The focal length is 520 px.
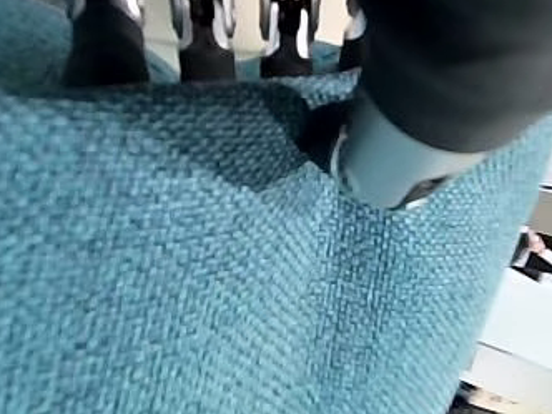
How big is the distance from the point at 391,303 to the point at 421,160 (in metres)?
0.05

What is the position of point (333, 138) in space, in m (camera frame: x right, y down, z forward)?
(0.012, -0.014, 0.108)

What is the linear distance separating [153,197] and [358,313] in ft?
0.19

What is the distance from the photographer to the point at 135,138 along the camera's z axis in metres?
0.10

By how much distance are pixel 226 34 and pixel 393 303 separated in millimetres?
83

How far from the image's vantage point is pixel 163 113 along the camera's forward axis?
9.6cm

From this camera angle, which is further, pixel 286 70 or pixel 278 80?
pixel 286 70

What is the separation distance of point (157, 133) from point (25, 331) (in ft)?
0.14

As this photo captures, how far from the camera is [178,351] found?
10.5 cm

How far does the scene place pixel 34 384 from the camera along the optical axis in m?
0.09

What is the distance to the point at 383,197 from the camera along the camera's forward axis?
10.3 centimetres

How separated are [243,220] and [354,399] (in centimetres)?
5.5

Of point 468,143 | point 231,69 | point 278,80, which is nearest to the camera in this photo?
point 468,143

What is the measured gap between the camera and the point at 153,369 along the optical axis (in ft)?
0.34

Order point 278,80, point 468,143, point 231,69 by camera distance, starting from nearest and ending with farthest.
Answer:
point 468,143
point 278,80
point 231,69

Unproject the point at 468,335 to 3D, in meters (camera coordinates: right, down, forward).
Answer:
(0.051, 0.034, 0.141)

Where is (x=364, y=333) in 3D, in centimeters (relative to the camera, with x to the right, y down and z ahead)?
(2.1, 3.0, 12.5)

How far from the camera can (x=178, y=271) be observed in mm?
103

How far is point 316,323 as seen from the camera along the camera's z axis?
12.2 cm

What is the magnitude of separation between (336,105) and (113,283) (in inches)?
2.23

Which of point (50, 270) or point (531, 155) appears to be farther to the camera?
point (531, 155)

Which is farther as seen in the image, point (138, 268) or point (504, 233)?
point (504, 233)

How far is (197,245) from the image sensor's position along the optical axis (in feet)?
0.34
